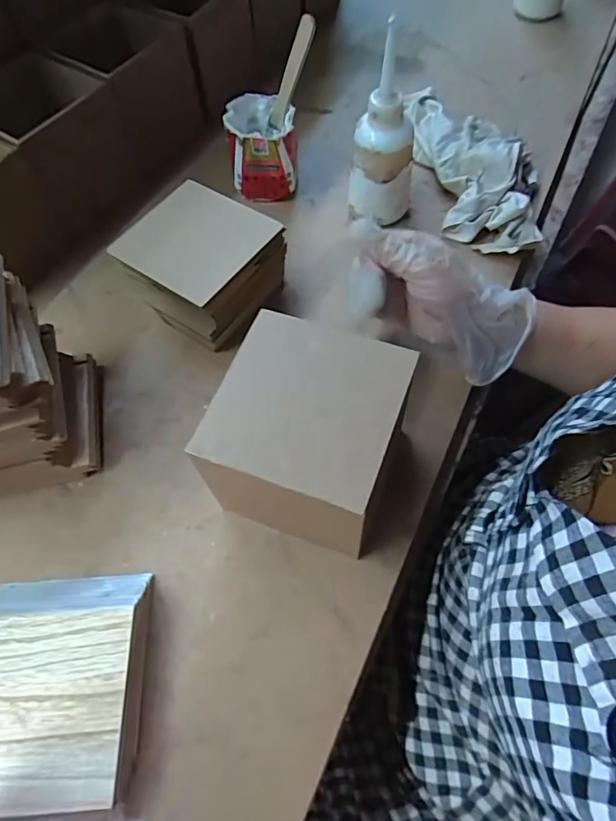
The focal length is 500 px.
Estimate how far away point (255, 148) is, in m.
0.498
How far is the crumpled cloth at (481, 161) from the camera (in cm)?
52.6
